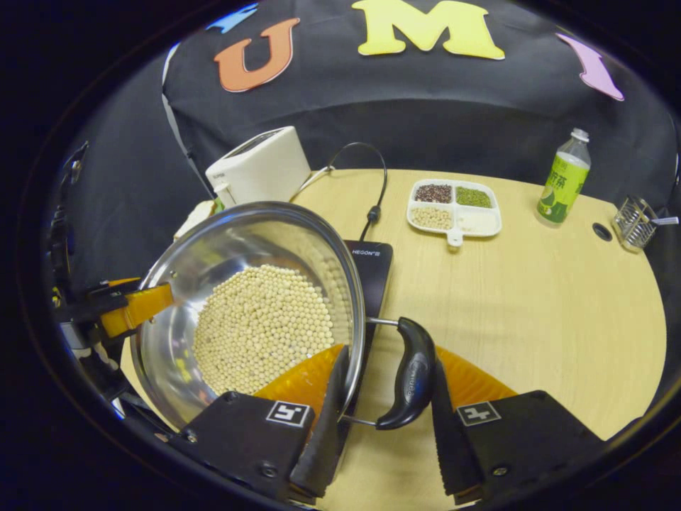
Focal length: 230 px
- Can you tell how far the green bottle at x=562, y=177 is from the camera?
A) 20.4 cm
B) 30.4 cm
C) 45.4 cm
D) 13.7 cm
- A
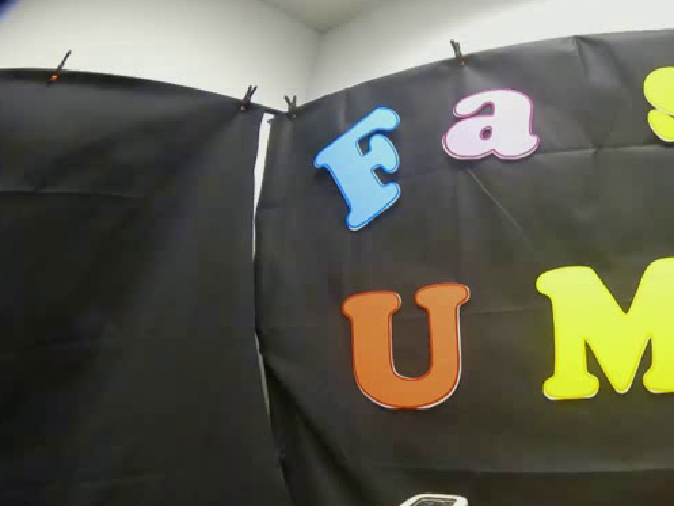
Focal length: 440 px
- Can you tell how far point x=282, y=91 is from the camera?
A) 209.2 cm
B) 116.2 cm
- A
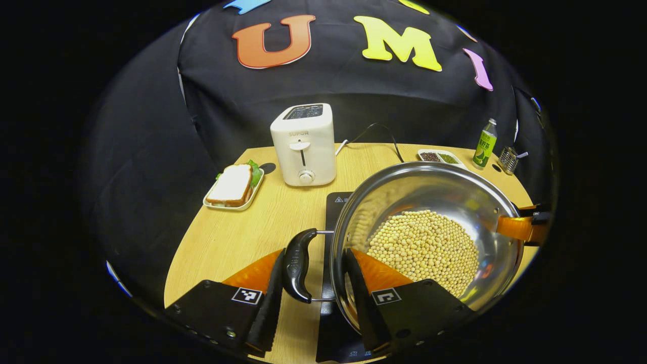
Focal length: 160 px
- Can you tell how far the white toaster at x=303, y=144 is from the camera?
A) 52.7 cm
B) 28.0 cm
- B
